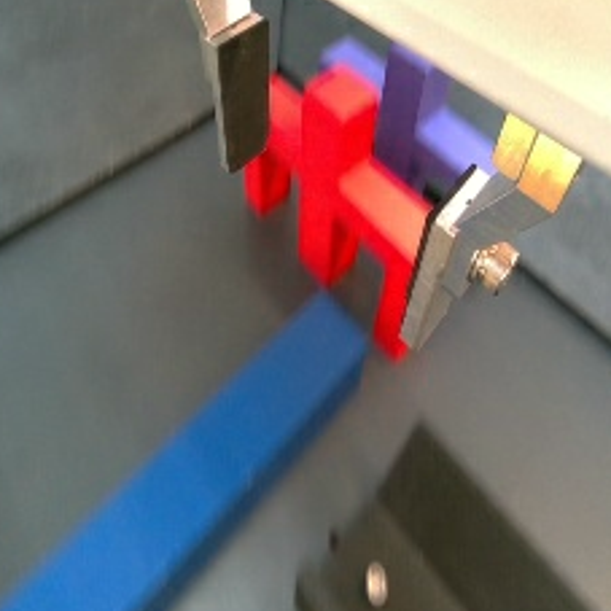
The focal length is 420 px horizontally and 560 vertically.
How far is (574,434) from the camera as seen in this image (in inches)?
9.85

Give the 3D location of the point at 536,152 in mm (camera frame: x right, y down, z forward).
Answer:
(49, -24, 90)

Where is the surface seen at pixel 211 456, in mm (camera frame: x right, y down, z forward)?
(-44, 53, 196)

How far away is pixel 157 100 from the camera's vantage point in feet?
1.149

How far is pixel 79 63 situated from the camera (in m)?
0.316

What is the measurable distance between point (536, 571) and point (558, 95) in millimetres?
173

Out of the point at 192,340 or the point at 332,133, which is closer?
the point at 332,133

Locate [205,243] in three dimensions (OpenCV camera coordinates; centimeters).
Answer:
(-7.4, -3.4, 31.0)

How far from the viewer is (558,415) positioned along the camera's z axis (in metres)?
0.256

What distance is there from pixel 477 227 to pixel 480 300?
0.206 m

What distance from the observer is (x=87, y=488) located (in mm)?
222

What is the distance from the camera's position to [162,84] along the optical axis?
352mm

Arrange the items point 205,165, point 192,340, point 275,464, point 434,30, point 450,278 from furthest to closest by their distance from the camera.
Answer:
1. point 205,165
2. point 192,340
3. point 275,464
4. point 450,278
5. point 434,30

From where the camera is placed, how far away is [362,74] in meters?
0.306

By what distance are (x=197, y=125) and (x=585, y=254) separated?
0.314 metres

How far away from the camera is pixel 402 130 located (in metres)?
0.280

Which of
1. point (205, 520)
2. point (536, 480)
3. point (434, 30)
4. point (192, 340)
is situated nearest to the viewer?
point (434, 30)

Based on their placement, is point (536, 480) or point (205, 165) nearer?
point (536, 480)

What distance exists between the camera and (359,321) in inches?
11.13

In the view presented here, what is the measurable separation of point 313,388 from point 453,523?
0.268 feet

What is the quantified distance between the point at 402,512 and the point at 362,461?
0.107 feet

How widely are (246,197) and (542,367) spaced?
229 millimetres

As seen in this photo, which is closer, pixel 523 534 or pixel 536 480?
pixel 523 534
